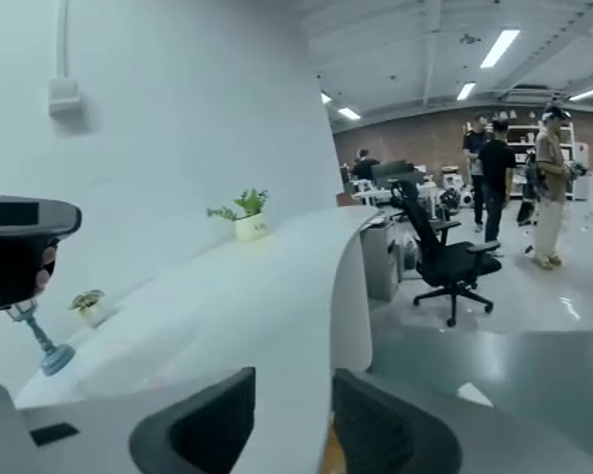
Operator: which is nearer, the surface at <380, 177> or the surface at <295, 114>
Robot: surface at <295, 114>
Operator: Work out how far the surface at <113, 364> is from the camera's viewpoint. I need it in millimeters.
Robot: 212
Operator: What distance separates the surface at <288, 126> from the camera (millimeters)?
Robot: 1334
